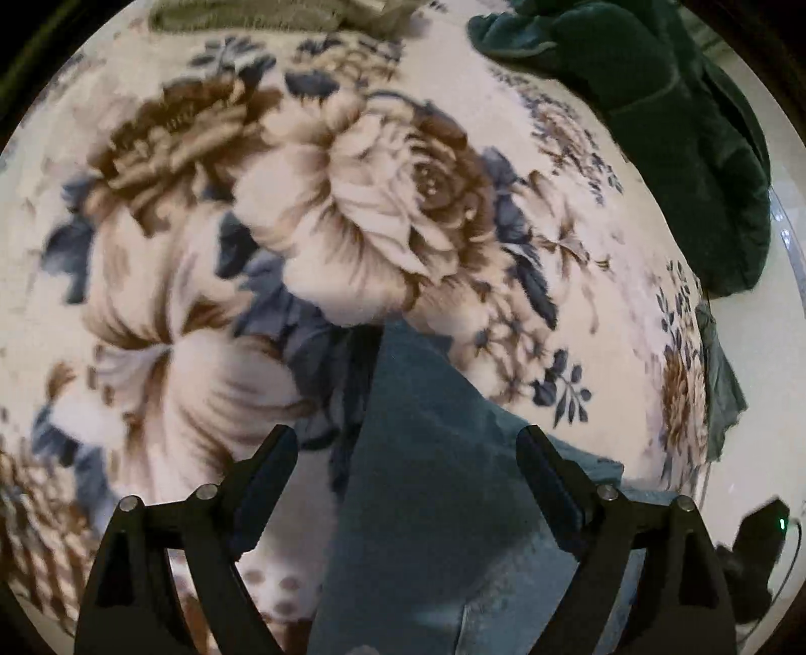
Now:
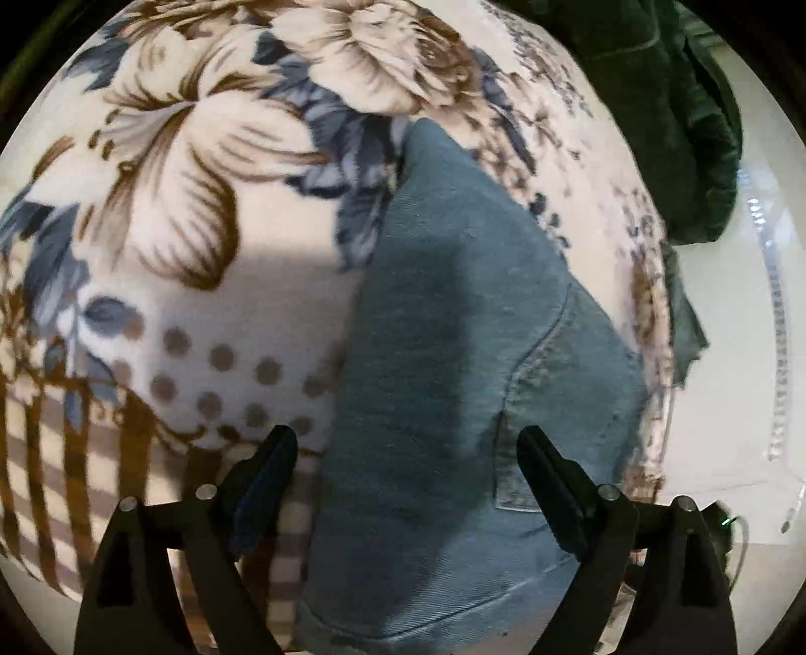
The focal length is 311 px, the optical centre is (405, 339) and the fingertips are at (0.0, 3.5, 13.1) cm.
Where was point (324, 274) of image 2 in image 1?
[325, 515]
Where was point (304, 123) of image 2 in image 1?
[284, 365]
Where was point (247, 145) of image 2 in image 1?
[232, 403]
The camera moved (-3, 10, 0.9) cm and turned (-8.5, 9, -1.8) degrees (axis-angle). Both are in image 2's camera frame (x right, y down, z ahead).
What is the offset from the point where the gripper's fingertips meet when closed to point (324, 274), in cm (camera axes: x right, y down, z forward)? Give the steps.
In image 1: (325, 515)
Lens distortion: too large to triangulate
Depth by eye ≈ 13.4 cm
Right of the camera ≈ -3.7 cm
Down from the camera ≈ -2.9 cm
Offset = (right, down, depth) - fingertips = (-3.7, -2.9, 13.4) - (0.0, 3.5, 13.1) = (-3.7, -6.4, 0.3) cm
Is that point where the fingertips would close? no
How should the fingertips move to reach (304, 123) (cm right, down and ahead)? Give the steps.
In image 1: (284, 365)
Lens distortion: too large to triangulate
Depth by eye ≈ 12.5 cm
Right of the camera ≈ -5.2 cm
Down from the camera ≈ -11.2 cm
Offset = (right, down, depth) - fingertips = (-5.2, -11.2, 12.5) - (0.0, 3.5, 13.1) = (-5.2, -14.7, -0.6) cm
Is that point where the fingertips would close? no
